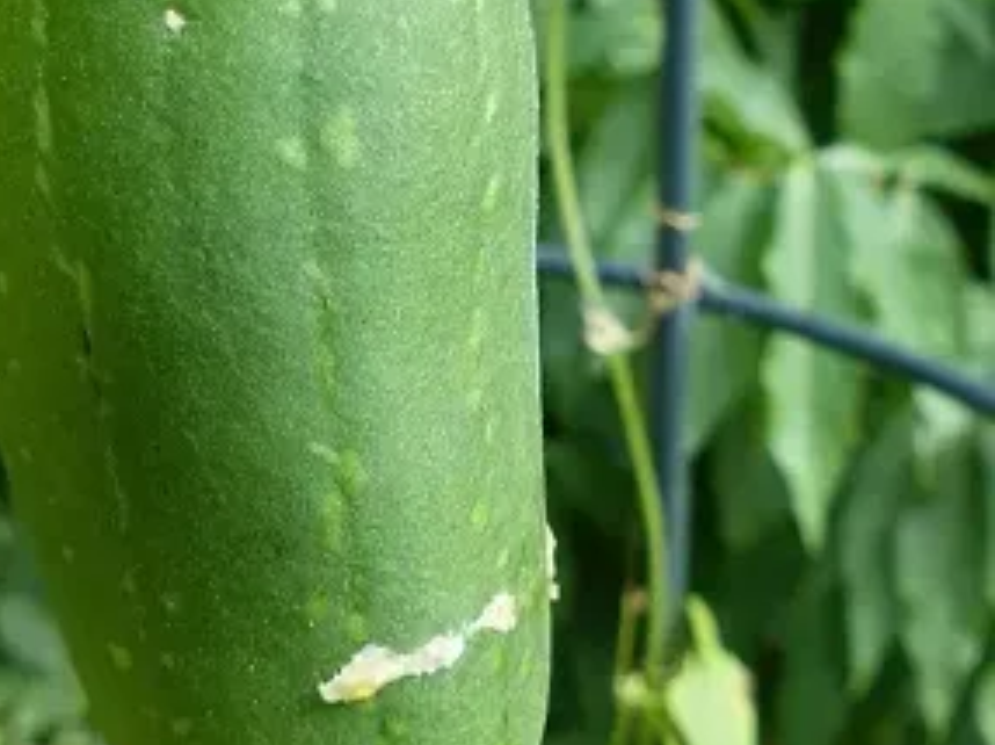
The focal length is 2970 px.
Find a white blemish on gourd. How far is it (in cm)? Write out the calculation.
Location: (419, 659)
Edges: (321, 698), (516, 610)
Apparent size = √((516 − 321)² + (698 − 610)²) = 214 px
True size ≈ 1.5 cm
Depth = focal length × true size / apparent size = 2970 × 1.5 / 214 = 20.8 cm
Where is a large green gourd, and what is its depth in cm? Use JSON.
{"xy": [252, 144], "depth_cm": 19.9}
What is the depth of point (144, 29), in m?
0.20
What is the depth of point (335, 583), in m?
0.20
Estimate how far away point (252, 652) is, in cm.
20.6
